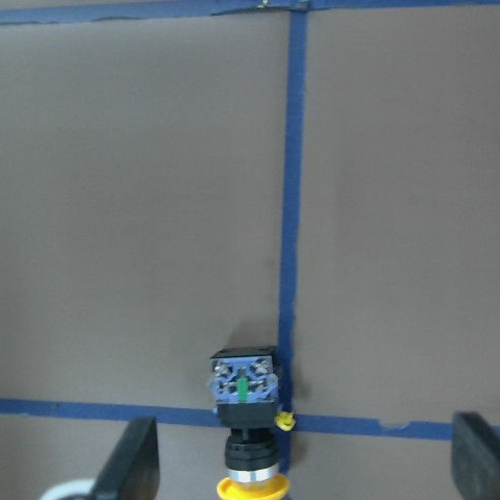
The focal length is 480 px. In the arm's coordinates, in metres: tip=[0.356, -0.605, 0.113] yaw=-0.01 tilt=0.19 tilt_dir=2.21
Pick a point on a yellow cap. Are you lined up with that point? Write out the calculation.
Yellow cap: pixel (276, 484)
Going straight down, the gripper lands at: (312, 362)
Offset right in the image ≈ -0.019 m
Offset up in the image ≈ -0.060 m
Image right, in the arm's axes = (cos(yaw), sin(yaw)) = (cos(-0.01), sin(-0.01)) = (1.000, -0.010)
Image up, in the arm's axes = (-sin(yaw), cos(yaw)) = (0.010, 1.000)
Move = offset right × image right + offset up × image up = -0.019 × (1.000, -0.010) + (-0.060) × (0.010, 1.000) = (-0.020, -0.060) m
New position = tip + move = (0.356, -0.605) + (-0.020, -0.060) = (0.336, -0.665) m
Length of the move = √((-0.020)² + (-0.060)²) = 0.063 m
Lined up (within 0.02 m)? 0.063 ≥ 0.02, so no
